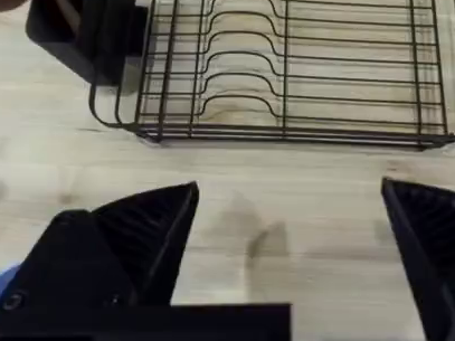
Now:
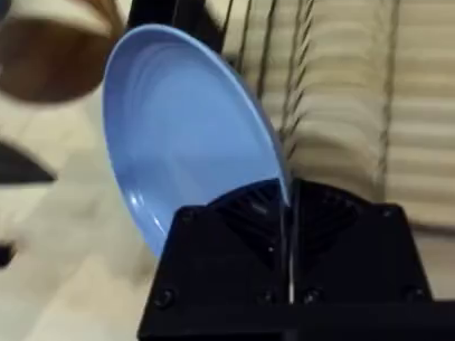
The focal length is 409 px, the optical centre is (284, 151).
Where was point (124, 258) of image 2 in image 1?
[37, 196]
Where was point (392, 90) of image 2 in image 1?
[288, 41]
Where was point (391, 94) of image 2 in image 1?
[287, 45]
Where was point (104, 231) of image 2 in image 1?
[13, 172]
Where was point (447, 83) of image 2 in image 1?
[331, 36]
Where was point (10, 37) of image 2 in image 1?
out of view
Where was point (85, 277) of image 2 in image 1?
out of view
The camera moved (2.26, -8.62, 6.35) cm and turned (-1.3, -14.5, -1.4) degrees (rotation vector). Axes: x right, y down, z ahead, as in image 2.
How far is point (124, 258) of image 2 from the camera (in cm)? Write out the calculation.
Same point in image 1: (37, 196)
Lens distortion: small
Corrected for the turn = (37, 196) rotated by (1.3, 14.5, 1.4) degrees = (161, 178)
Parallax in y = 178 − 258 = -80 px
Pixels from centre = 178 − 151 = 27 px
Depth = (focal length × move down − pixels from centre × move ahead) / parallax = (409 × (-8.62) − 27 × 6.35) / (-80) = (-3525.58 − 171.45) / (-80) = -3697.03 / (-80) = 46.2 cm
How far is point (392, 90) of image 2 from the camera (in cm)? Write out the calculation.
Same point in image 1: (288, 41)
Lens distortion: small
Corrected for the turn = (288, 41) rotated by (1.3, 14.5, 1.4) degrees = (397, 28)
Parallax in y = 28 − 90 = -62 px
Pixels from centre = 28 − 151 = -123 px
Depth = (focal length × move down − pixels from centre × move ahead) / parallax = (409 × (-8.62) − (-123) × 6.35) / (-62) = (-3525.58 − (-781.05)) / (-62) = -2744.53 / (-62) = 44.3 cm
